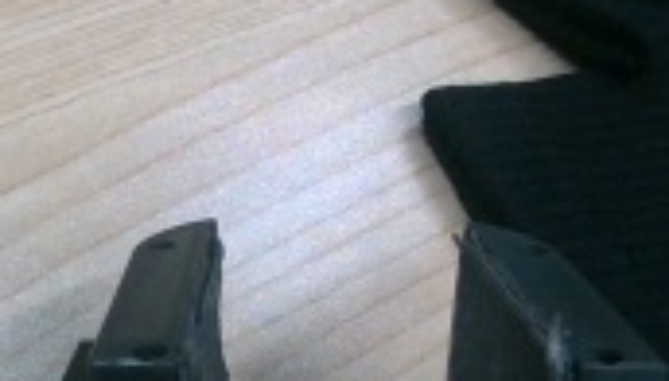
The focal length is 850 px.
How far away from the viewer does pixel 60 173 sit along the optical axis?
13.1 cm

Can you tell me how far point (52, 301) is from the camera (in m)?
0.119

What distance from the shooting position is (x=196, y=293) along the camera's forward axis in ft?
0.280

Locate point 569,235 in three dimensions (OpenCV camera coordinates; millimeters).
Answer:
(38, 8, 143)

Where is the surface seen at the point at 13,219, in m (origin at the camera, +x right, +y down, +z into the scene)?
(-0.049, 0.004, 0.125)

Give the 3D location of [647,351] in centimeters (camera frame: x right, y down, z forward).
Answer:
(2.7, 1.4, 7.3)

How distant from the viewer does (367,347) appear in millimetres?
128

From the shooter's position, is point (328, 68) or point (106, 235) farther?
point (328, 68)

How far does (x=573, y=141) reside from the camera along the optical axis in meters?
0.155

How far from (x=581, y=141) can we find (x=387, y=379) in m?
0.059

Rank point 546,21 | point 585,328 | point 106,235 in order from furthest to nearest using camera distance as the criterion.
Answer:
1. point 546,21
2. point 106,235
3. point 585,328

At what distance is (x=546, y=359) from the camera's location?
0.075 m

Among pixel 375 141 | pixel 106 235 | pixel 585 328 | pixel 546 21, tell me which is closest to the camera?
pixel 585 328

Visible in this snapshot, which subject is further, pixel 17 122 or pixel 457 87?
pixel 457 87

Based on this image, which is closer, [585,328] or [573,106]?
[585,328]

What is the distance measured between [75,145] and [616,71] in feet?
0.330

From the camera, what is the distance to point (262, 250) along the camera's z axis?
0.133 metres

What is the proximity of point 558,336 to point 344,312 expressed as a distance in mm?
58

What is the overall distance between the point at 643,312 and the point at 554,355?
72 mm

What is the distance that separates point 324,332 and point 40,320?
0.042m

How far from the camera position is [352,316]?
0.130 meters

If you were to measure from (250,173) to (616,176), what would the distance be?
0.211ft

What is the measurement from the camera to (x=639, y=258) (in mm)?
145
